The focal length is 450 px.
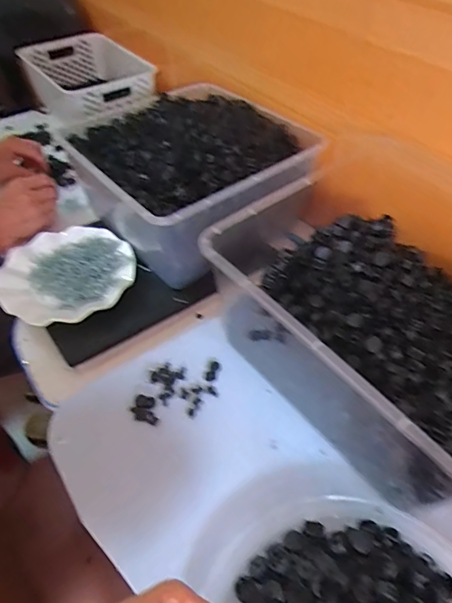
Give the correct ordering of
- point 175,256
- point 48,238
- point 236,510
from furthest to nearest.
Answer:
point 48,238
point 175,256
point 236,510

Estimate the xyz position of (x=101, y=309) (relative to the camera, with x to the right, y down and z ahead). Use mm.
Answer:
(-161, 10, 582)

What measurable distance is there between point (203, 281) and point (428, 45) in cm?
37.7

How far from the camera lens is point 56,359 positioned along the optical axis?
1.837 feet

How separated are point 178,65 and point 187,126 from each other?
0.342 metres

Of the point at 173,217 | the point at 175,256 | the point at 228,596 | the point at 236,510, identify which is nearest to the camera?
the point at 228,596

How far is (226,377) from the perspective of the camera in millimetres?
475

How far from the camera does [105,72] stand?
1.162m

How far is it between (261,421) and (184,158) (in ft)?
1.325

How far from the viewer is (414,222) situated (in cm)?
59.9

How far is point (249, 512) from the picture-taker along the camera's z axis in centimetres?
38.2

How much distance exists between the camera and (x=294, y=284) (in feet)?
1.612

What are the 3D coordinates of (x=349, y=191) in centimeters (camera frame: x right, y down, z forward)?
(17.7, -15.8, 64.8)

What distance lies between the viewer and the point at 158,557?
0.364m

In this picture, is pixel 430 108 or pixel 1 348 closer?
pixel 430 108

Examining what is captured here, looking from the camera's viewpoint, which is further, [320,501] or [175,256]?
[175,256]

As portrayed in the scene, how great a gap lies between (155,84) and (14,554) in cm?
109.1

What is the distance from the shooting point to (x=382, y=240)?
0.537m

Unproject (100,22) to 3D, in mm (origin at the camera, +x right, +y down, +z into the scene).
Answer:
(-304, -676, 1097)

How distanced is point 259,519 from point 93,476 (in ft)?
0.501

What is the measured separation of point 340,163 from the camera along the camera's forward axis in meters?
0.637

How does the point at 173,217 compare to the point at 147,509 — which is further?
the point at 173,217

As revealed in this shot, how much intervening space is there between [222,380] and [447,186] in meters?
0.357
